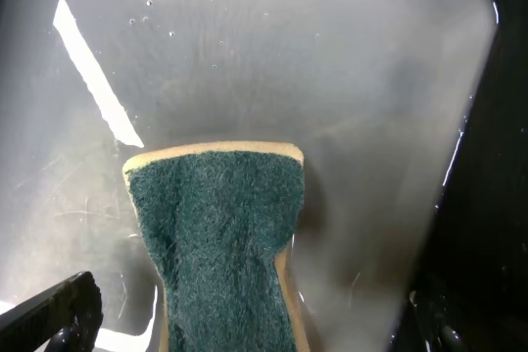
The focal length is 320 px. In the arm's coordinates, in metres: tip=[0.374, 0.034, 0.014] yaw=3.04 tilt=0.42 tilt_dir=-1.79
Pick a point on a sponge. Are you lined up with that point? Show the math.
Sponge: at (214, 243)
Where the gripper would land: (255, 288)
Gap right in the picture ≈ -0.012 m
Gap up in the picture ≈ 0.015 m
Picture right, in the arm's axes = (cos(yaw), sin(yaw)) = (cos(3.04), sin(3.04)) = (-0.995, 0.101)
Picture up, in the arm's axes = (-sin(yaw), cos(yaw)) = (-0.101, -0.995)
Move = gap right · picture right + gap up · picture up = -0.012 · (-0.995, 0.101) + 0.015 · (-0.101, -0.995) = (0.010, -0.016) m
New position = tip + move = (0.374, 0.034) + (0.010, -0.016) = (0.384, 0.018) m
Distance to move = √(0.010² + (-0.016)²) = 0.019 m
Lined up (within 0.02 m)? 0.019 < 0.02, so yes
